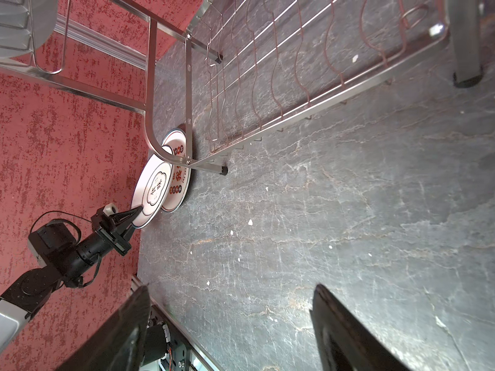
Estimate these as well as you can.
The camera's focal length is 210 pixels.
Prompt: distance left right from fingers to the steel dish rack near [275, 70]?
A: left by 7cm B: right by 7cm
Response: B

Prompt: Homework: given the wrist camera view, must the robot's hand move up or down to point directly at the steel dish rack near [275, 70]?
A: up B: down
Response: A

Prompt: How far does the hand need to go straight ahead to be even with the steel dish rack near [275, 70]?
A: 9cm B: 16cm C: 56cm D: 30cm
Response: D

